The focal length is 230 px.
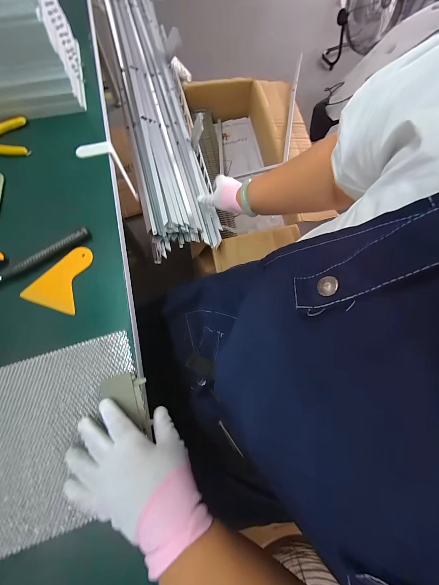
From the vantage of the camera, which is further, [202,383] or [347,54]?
[347,54]

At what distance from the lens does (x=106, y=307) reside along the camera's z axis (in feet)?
1.173

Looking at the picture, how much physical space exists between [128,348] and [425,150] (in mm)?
347

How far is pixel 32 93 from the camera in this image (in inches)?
16.02

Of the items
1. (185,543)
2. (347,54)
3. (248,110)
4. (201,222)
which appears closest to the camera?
(185,543)

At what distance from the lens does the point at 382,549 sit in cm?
13.4

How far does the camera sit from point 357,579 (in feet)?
0.431

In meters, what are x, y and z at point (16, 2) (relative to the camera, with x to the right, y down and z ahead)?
(-0.285, -0.407, 0.317)

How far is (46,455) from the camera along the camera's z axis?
0.900 ft

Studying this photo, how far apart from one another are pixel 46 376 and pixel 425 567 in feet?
1.272

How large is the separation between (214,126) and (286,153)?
1.093 ft

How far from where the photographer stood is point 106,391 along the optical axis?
0.297m

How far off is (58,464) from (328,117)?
5.016 feet

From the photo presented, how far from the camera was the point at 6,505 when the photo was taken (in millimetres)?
260

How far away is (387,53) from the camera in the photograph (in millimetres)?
889

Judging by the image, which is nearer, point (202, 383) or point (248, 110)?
point (202, 383)

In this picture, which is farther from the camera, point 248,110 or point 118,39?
point 248,110

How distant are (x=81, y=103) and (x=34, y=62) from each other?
0.074 meters

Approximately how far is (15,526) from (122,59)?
0.983 m

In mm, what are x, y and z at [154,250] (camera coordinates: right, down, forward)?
(-158, -103, 548)

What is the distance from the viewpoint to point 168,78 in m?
0.709

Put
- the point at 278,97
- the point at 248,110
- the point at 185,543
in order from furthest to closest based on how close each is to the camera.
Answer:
the point at 248,110, the point at 278,97, the point at 185,543

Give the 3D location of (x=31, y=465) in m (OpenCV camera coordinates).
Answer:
(-0.225, 0.207, 0.271)
